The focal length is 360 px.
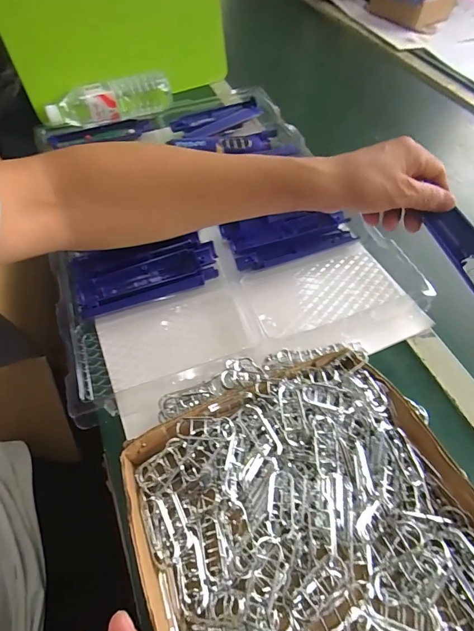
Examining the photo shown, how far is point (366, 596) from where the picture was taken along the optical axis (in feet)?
0.95

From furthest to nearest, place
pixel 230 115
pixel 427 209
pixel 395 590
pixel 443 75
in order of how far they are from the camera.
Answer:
pixel 443 75 > pixel 230 115 > pixel 427 209 > pixel 395 590

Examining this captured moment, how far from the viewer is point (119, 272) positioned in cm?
46.1

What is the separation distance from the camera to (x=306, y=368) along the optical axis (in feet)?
1.24

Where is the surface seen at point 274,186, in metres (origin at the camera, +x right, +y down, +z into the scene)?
(0.035, -0.119, 0.333)

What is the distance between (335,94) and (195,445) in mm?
1060

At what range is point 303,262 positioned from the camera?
497 millimetres

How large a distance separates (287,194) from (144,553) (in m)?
0.33

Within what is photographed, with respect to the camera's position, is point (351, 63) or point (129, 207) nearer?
point (129, 207)

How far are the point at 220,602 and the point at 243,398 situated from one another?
163 millimetres

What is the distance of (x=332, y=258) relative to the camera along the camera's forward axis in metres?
0.50

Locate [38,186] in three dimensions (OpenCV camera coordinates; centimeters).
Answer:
(-15.9, -10.3, 29.1)

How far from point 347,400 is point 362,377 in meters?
0.03

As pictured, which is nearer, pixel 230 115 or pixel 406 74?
pixel 230 115

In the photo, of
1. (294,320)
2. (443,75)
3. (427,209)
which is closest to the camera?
(427,209)

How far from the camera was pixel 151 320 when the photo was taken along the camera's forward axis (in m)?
0.46

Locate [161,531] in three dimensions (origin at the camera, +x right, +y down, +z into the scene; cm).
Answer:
(-6.4, 18.2, 30.4)

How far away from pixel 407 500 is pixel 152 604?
0.23 meters

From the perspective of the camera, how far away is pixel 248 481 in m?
0.32

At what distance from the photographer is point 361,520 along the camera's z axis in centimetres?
30.3

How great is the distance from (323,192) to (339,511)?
28.3 centimetres

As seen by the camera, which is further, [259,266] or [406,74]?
[406,74]

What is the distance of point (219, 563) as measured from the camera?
0.970 feet
